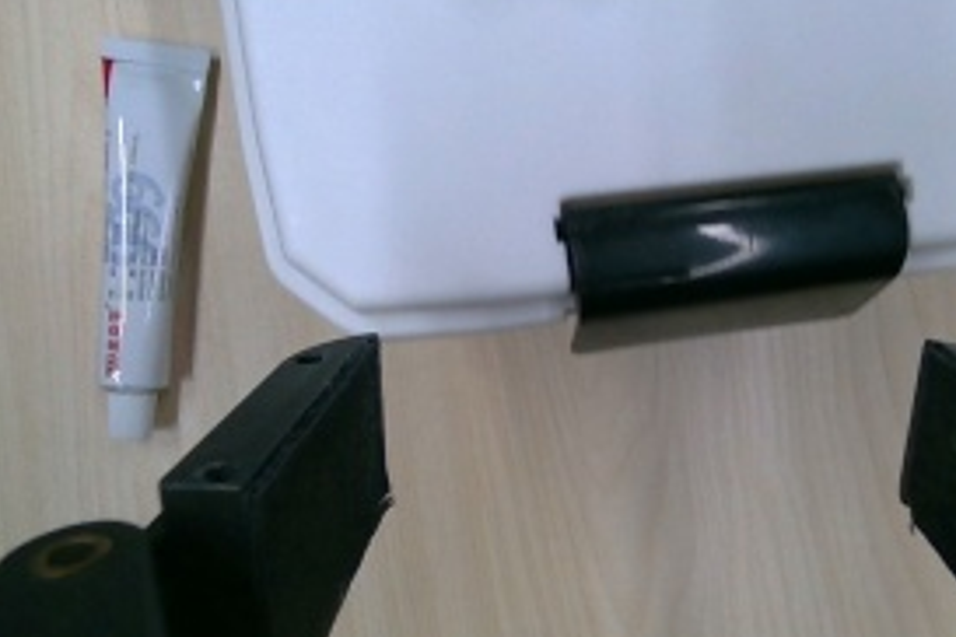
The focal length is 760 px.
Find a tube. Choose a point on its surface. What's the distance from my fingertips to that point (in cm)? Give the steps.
Where the fingertips would meet: pixel (629, 369), depth ≈ 11.2 cm
Tube: pixel (148, 239), depth ≈ 25.0 cm
Forward = object depth − fingertip depth = 25.0 − 11.2 = 13.8 cm
Right of the fingertips ≈ -14.8 cm
Down from the fingertips ≈ -3.5 cm
Straight-line distance = √(forward² + right² + down²) = √(13.8² + (-14.8)² + (-3.5)²) = 20.5 cm
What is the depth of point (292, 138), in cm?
13.4
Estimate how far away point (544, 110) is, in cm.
14.0
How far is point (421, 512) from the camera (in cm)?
28.3
